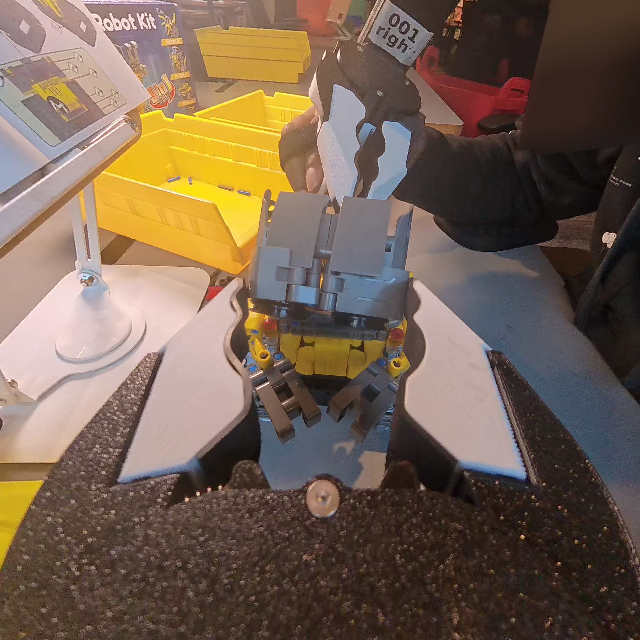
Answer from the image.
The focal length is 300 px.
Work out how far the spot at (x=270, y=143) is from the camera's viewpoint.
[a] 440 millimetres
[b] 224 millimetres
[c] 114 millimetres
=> [a]
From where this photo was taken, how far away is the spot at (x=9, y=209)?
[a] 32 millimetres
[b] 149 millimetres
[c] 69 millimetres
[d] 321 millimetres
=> [b]
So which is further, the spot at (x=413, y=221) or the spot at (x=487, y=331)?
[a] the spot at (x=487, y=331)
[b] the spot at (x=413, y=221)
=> [b]
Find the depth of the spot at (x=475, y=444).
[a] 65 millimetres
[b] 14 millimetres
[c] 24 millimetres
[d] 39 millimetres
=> [a]
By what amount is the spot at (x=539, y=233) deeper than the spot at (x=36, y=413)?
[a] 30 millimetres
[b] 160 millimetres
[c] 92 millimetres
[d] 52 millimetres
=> [b]
